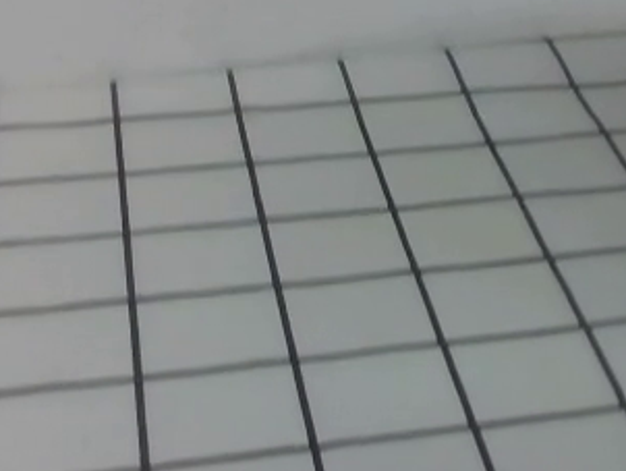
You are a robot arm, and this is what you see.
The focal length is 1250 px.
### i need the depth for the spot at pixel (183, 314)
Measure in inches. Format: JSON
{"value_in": 15.1}

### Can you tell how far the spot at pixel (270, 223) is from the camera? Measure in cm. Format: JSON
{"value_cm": 42.4}

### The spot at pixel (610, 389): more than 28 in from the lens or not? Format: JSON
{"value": false}

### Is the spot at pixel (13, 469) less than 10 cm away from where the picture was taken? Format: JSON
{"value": false}

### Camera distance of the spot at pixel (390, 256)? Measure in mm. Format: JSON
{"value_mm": 406}

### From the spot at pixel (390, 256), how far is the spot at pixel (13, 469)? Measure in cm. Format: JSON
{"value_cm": 13.9}

